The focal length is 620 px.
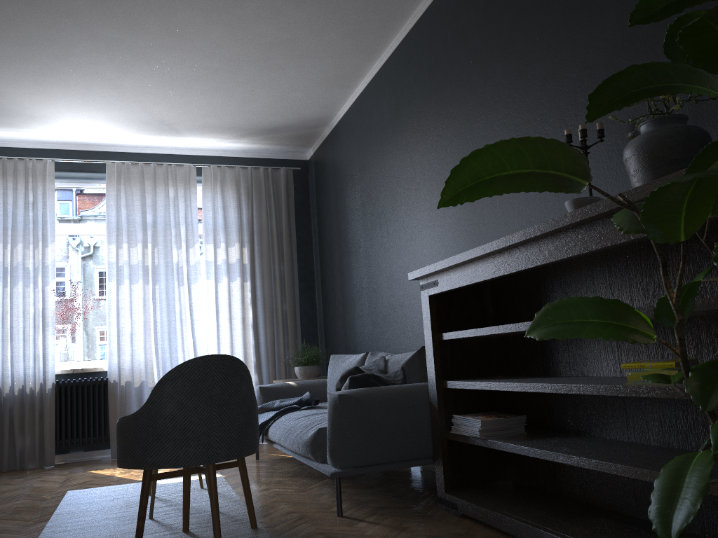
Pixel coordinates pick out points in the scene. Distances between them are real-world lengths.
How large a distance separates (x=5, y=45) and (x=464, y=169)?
4.23 m

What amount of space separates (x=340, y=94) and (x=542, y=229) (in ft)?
11.7

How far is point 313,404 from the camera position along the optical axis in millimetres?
4387

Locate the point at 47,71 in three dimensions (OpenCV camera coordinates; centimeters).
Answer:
(-229, -153, 457)

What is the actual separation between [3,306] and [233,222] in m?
2.18

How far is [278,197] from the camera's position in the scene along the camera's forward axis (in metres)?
6.48

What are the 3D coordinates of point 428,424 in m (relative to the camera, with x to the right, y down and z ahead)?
(0.35, 0.73, 3.13)

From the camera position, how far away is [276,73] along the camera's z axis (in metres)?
4.86

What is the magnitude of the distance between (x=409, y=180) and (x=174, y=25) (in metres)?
1.86

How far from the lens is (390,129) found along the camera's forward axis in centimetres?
461

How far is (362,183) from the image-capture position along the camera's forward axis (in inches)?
205

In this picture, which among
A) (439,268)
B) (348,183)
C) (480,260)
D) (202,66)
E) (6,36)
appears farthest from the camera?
(348,183)

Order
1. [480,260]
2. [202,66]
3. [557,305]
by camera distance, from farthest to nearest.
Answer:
1. [202,66]
2. [480,260]
3. [557,305]

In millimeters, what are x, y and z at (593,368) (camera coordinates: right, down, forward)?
(953, 363, 2527)

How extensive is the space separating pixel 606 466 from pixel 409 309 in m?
2.44

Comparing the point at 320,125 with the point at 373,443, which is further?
the point at 320,125

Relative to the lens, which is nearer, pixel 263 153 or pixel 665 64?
pixel 665 64

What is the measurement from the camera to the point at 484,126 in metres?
3.36

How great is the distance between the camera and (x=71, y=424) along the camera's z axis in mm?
5653

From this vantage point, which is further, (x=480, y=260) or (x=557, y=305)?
(x=480, y=260)

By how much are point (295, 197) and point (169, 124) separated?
155 cm

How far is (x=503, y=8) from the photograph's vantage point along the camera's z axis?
3.17 metres

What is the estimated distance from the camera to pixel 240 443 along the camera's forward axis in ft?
8.91
